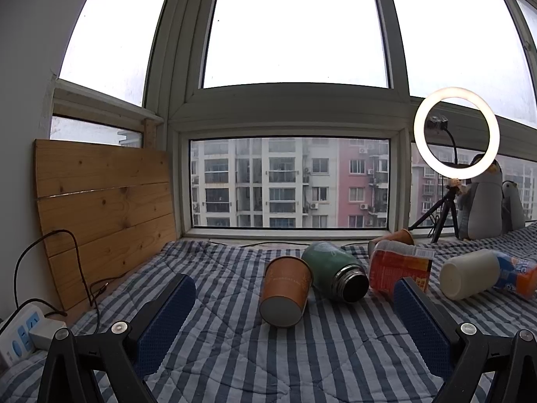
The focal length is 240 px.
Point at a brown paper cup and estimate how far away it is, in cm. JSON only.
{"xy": [288, 274], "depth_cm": 30.9}
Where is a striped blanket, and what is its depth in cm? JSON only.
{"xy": [346, 376], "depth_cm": 18.8}
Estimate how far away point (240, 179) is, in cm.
74.2
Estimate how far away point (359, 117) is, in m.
0.64
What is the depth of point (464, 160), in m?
0.65
